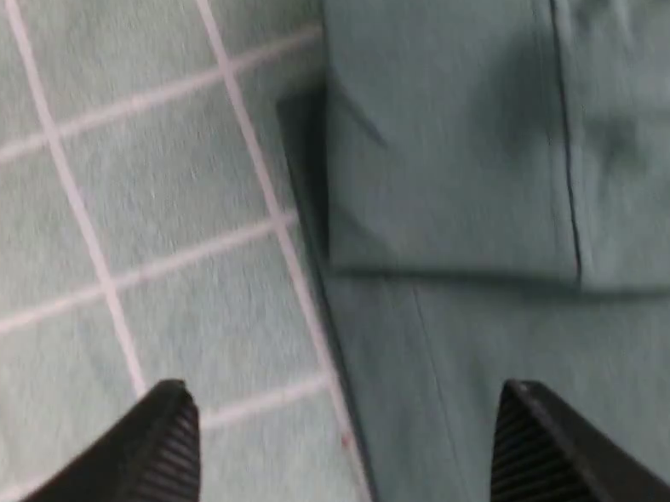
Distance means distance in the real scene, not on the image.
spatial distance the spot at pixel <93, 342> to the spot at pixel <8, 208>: 0.040 meters.
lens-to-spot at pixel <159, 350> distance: 0.188 meters.
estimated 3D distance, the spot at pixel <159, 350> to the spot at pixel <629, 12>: 0.134 meters.
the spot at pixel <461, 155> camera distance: 0.176 meters.
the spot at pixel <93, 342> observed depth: 0.190 meters.
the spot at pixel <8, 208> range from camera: 0.192 meters.
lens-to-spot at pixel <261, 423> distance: 0.185 meters.
